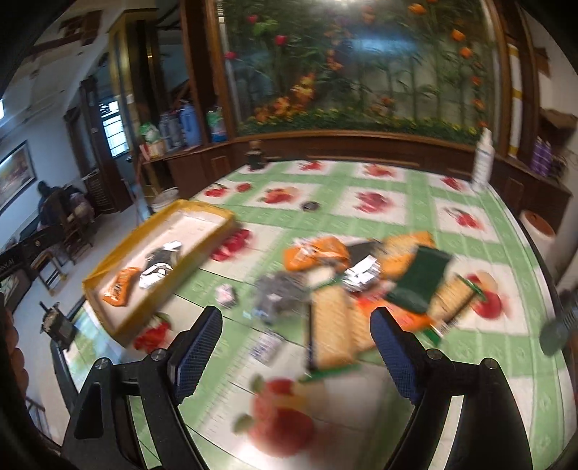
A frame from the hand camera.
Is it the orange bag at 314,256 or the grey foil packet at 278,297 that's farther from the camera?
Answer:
the orange bag
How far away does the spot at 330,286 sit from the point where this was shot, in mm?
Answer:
235 mm
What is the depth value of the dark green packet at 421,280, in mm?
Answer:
200 mm
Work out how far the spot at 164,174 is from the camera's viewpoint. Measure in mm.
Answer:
1863 mm
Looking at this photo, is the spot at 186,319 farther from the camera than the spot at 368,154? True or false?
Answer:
false
